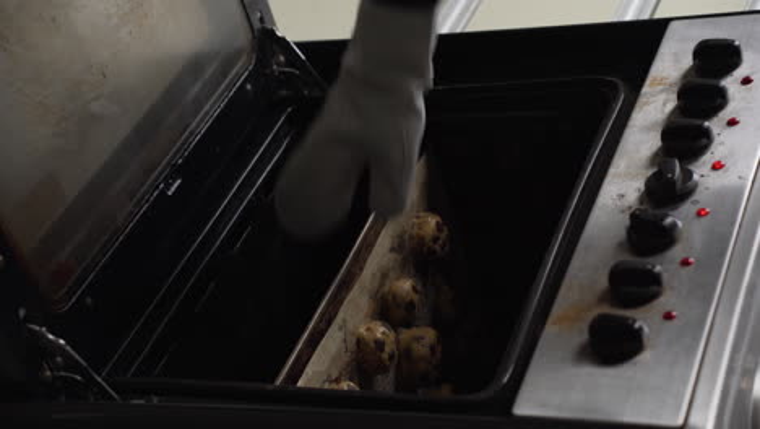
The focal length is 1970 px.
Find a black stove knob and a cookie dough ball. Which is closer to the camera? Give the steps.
Black stove knob: at (616, 338), depth ≈ 141.9 cm
Cookie dough ball: at (418, 358), depth ≈ 167.8 cm
Comparison: 141.9 < 167.8
Closer: black stove knob
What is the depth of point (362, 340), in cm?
162.5
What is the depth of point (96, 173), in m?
1.58
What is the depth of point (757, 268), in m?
1.51
